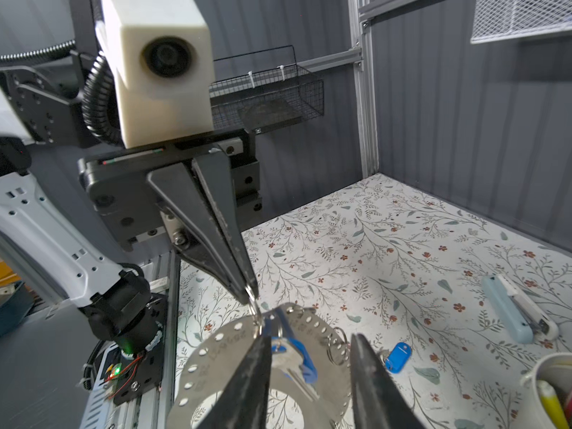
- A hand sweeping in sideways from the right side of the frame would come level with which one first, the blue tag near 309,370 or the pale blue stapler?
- the pale blue stapler
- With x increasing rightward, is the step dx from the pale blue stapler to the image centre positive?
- no
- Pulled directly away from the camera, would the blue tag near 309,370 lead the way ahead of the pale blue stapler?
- no
